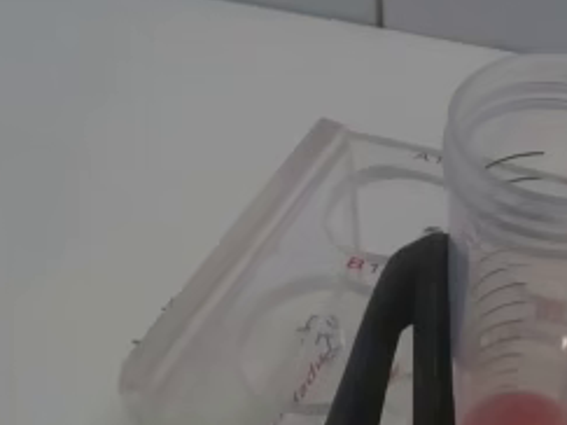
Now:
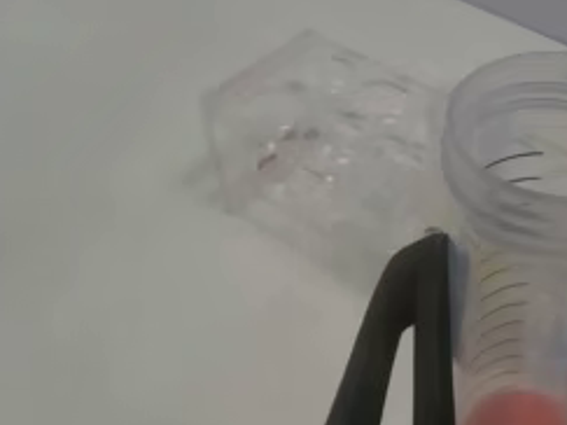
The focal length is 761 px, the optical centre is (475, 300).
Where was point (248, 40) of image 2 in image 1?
[109, 169]
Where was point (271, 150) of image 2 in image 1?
[235, 378]
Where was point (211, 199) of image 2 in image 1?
out of view
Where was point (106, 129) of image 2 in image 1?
out of view
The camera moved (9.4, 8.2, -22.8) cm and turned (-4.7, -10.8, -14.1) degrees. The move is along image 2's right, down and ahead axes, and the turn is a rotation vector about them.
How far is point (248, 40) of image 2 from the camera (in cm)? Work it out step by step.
Same point in image 1: (109, 169)
Lens distortion: small
Corrected for the turn = (109, 169) rotated by (4.7, 10.8, 14.1) degrees = (313, 50)
Shift in x = 313 − 248 = 65 px
Pixels from centre = 313 − 475 = -162 px
Depth = (focal length × move right − pixels from centre × move ahead) / shift = (761 × 9.4 − (-162) × (-22.8)) / 65 = (7153.4 − 3693.6) / 65 = 3459.8 / 65 = 53.2 cm
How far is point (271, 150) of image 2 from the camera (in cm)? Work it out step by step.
Same point in image 1: (235, 378)
Lens distortion: small
Corrected for the turn = (235, 378) rotated by (4.7, 10.8, 14.1) degrees = (381, 273)
Shift in y = 273 − 150 = 123 px
Pixels from centre = 273 − 300 = -27 px
Depth = (focal length × move down − pixels from centre × move ahead) / shift = (761 × 8.2 − (-27) × (-22.8)) / 123 = (6240.2 − 615.6) / 123 = 5624.6 / 123 = 45.7 cm
